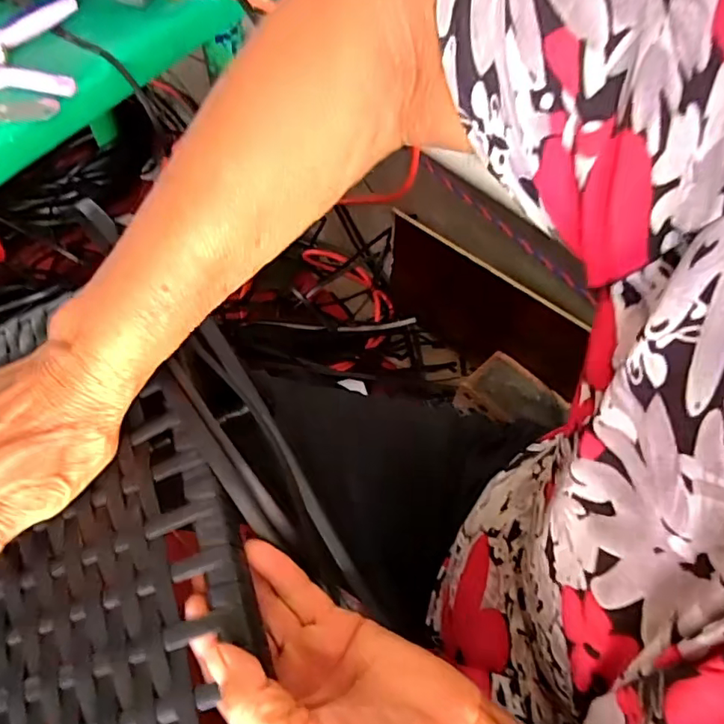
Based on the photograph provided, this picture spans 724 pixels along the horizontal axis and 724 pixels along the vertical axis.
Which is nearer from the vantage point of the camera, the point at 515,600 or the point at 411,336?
the point at 515,600

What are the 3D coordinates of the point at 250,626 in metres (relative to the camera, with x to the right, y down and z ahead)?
(-0.047, 0.113, 0.206)

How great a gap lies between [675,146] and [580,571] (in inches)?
6.41

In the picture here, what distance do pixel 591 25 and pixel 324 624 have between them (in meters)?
0.24

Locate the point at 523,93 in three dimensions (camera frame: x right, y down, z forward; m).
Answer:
(0.053, -0.088, 0.207)

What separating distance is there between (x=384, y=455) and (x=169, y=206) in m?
0.31

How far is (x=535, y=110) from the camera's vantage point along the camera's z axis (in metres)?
0.21

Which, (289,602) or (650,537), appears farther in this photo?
(289,602)

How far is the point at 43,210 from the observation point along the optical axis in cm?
111.1

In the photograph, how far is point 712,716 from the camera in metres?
0.16

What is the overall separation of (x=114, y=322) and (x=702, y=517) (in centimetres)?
24.4

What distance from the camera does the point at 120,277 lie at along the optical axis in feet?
0.79

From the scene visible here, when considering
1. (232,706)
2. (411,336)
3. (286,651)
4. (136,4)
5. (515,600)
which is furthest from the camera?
(411,336)

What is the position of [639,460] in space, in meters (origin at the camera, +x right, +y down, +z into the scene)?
(0.102, 0.039, 0.204)

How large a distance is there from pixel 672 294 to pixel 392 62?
14.3cm

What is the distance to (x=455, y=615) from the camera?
12.97 inches

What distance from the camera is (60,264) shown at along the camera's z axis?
3.445 ft

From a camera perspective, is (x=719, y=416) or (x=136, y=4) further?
(x=136, y=4)

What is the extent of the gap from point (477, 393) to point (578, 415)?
0.61 meters

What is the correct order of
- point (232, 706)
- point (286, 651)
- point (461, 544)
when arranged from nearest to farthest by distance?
1. point (232, 706)
2. point (286, 651)
3. point (461, 544)

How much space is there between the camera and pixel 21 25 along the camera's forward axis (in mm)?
596

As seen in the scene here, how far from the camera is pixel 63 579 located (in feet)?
0.75

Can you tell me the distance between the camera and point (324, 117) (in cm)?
24.6
